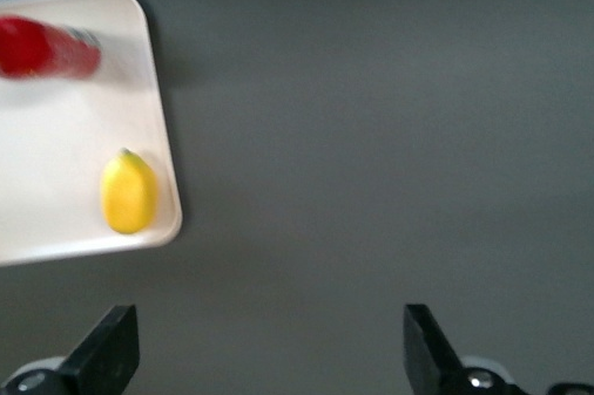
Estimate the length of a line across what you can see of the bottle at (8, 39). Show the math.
True size ≈ 4.6 cm
Opposite edges: (8, 15), (8, 77)
Apparent size = 77 - 15 = 62 px
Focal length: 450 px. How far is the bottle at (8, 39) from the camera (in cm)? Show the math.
Distance from the camera = focal length × true size / apparent size = 450 × 4.6 / 62 = 33.4 cm
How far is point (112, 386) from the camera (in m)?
0.121
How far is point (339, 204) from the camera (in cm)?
48.5
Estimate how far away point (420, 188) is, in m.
0.483
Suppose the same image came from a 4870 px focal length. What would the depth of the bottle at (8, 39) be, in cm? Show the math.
Distance from the camera = focal length × true size / apparent size = 4870 × 4.6 / 62 = 361.3 cm
